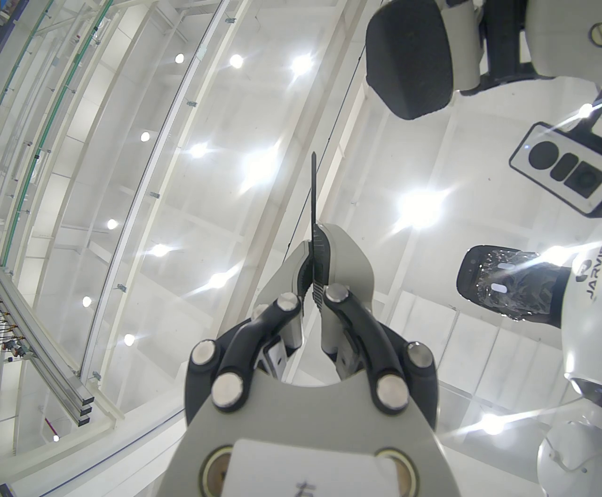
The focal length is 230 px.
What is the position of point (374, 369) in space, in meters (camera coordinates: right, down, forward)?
(0.017, 0.036, 0.061)

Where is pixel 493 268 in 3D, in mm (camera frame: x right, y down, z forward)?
(423, 74, 529)

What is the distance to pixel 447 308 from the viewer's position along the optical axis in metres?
3.57

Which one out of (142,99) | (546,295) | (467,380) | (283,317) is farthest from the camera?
(142,99)

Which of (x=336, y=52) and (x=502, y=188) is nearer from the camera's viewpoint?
(x=502, y=188)

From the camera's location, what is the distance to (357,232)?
12.777ft

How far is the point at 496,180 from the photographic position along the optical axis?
3259 millimetres

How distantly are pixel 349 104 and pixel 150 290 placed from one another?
5.02 metres

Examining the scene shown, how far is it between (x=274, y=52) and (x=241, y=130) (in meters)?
1.59

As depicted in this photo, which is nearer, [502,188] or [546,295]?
[546,295]

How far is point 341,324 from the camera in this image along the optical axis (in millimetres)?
77

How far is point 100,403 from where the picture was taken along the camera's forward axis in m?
3.54

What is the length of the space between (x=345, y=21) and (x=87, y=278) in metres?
6.70

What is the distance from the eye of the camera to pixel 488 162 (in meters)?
3.29

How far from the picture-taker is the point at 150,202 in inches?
150.19

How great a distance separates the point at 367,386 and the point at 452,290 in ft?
13.57

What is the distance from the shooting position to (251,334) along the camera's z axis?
0.07 meters

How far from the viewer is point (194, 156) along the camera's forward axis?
13.985 feet

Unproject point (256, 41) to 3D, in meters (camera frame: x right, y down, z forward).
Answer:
(-1.129, -3.793, 4.167)

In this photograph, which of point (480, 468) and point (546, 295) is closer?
point (546, 295)

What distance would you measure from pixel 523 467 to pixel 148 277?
7.42 meters

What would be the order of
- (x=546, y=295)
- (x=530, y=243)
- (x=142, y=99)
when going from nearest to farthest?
(x=546, y=295), (x=530, y=243), (x=142, y=99)

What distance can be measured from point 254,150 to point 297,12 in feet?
9.10
